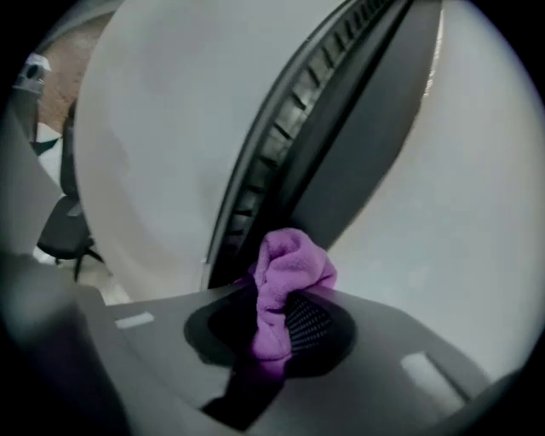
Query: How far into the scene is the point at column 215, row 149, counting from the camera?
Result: 14.4 centimetres.
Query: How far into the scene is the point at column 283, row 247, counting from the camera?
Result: 9.2 centimetres.
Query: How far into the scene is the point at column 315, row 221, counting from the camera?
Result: 10.9 centimetres.
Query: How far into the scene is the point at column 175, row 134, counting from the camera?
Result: 13.3 centimetres.
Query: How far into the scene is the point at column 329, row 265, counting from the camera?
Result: 9.5 centimetres.
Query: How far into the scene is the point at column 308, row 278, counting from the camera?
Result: 8.3 centimetres.
